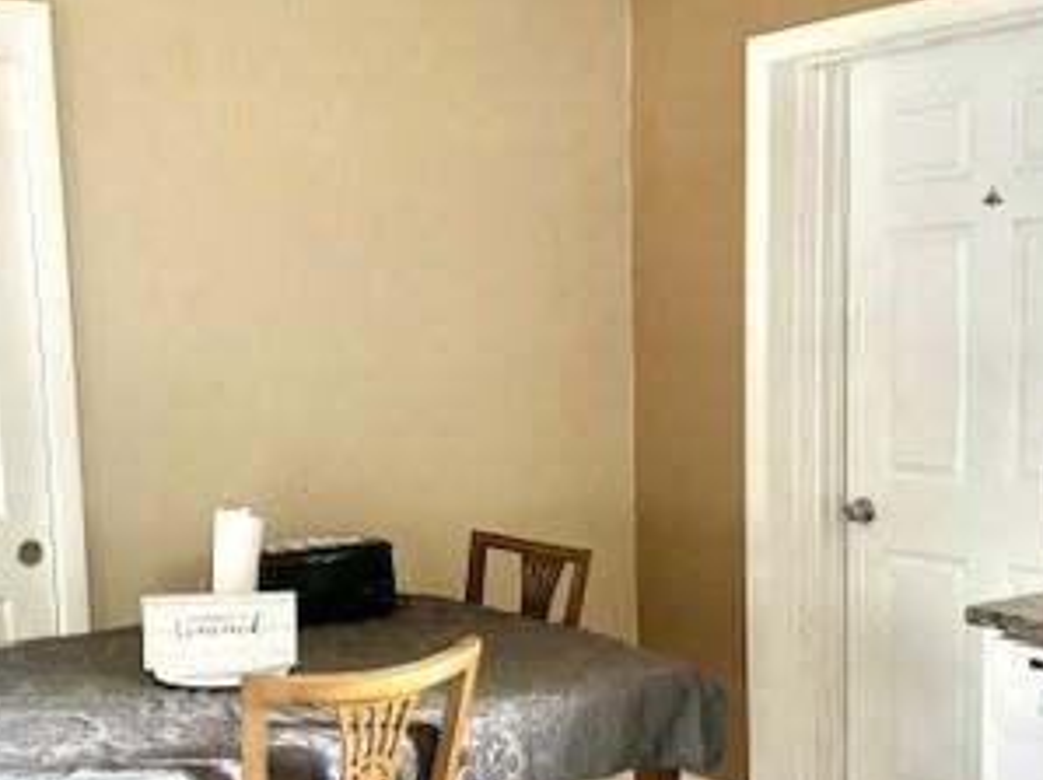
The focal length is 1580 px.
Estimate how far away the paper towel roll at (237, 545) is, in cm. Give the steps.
Edge pixels: (237, 506), (237, 594)
True size ≈ 17.0 cm
Apparent size = 594 − 506 = 88 px
Depth = focal length × true size / apparent size = 1580 × 17.0 / 88 = 305.2 cm
